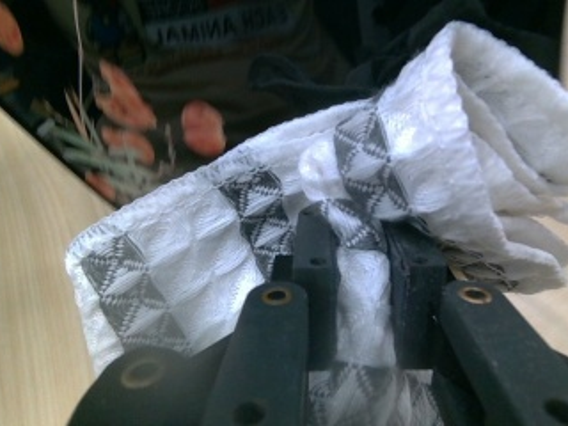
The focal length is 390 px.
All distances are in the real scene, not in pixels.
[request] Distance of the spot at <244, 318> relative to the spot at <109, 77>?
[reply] 0.103 meters
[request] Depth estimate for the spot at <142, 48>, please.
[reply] 0.120 meters
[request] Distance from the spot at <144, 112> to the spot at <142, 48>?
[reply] 0.024 meters
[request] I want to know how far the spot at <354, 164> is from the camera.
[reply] 0.084 meters
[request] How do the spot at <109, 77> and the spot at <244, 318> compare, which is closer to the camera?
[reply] the spot at <244, 318>
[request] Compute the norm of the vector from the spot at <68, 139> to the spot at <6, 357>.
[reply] 0.116 meters
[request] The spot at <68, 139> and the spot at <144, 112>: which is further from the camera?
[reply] the spot at <68, 139>
